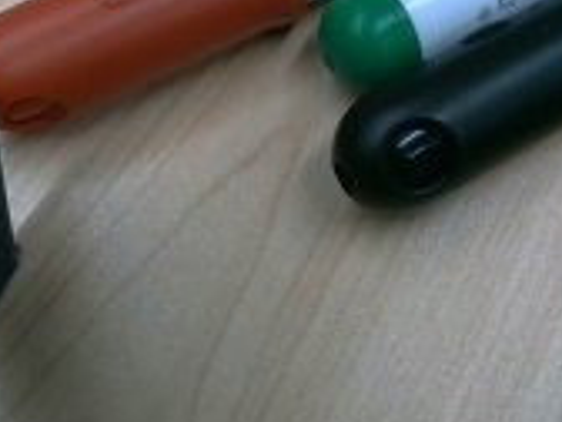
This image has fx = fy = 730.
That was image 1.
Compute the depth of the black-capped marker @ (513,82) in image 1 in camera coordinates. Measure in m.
Approximately 0.086 m.
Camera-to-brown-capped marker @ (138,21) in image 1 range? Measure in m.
Approximately 0.091 m.
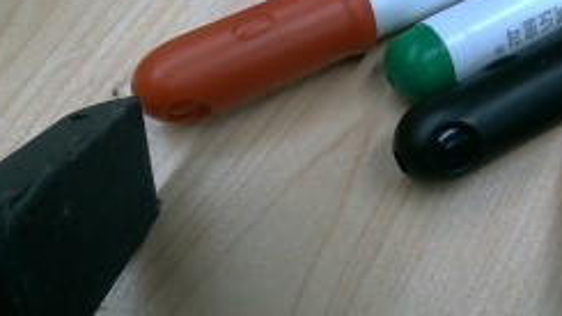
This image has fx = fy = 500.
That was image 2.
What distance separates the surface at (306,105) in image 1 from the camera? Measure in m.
Approximately 0.103 m.
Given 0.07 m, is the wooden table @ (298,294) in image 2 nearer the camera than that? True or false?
False.
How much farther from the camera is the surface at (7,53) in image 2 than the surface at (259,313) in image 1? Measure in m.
0.022 m.
